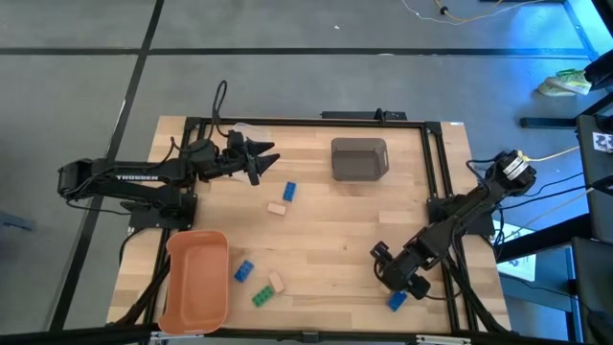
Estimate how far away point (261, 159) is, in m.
0.795
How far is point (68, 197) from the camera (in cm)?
71.7
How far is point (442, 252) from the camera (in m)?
0.728
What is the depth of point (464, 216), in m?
0.694
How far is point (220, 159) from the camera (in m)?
0.794
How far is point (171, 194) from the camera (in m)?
0.915
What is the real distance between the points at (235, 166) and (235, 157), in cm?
2.7
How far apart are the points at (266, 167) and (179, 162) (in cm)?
22.2
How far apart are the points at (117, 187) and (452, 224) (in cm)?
84.5
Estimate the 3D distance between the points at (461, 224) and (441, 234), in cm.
5.0
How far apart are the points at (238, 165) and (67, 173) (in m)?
0.393
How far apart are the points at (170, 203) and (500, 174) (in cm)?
87.5
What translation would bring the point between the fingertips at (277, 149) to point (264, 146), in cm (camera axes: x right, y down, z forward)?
-3.7, -0.9, 1.5
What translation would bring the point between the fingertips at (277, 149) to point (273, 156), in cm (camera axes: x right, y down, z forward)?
-0.7, 2.3, -3.4
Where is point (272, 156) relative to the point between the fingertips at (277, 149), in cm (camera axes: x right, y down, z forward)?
-0.9, 2.3, -3.6
